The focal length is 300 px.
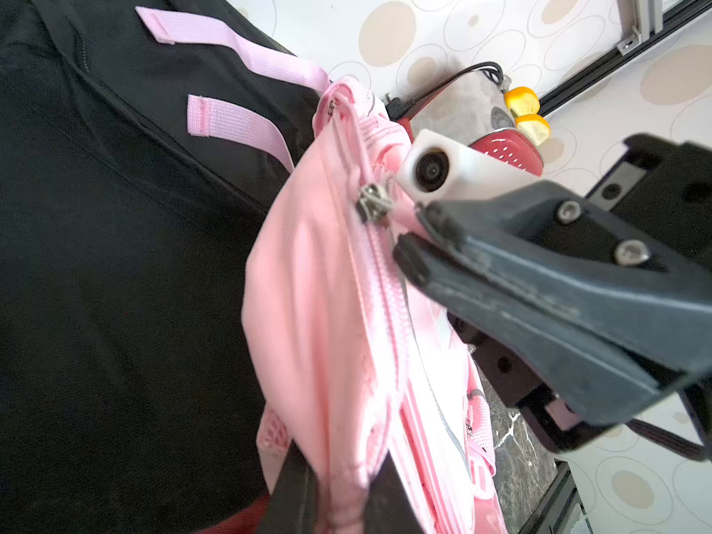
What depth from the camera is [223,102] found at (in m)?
0.246

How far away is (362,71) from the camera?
0.583 meters

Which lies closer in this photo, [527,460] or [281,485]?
[281,485]

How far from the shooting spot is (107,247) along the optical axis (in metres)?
0.154

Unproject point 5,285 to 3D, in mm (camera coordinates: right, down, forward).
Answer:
(-149, 8, 117)

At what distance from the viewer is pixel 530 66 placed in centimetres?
66.8

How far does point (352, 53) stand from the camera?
54.7 centimetres

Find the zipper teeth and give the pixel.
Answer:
(384, 284)

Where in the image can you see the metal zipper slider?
(373, 203)

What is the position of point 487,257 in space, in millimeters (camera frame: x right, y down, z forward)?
(28, -2, 66)

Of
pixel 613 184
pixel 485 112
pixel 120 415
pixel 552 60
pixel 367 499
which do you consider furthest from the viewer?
pixel 552 60

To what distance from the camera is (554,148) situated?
2.464ft

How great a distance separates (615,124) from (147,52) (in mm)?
867

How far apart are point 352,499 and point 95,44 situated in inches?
10.79

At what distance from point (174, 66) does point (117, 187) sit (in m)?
0.116

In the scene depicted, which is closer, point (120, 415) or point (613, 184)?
point (613, 184)

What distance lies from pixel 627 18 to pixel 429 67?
1.266 ft

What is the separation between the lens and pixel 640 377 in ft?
0.248

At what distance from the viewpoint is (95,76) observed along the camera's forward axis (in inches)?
6.90
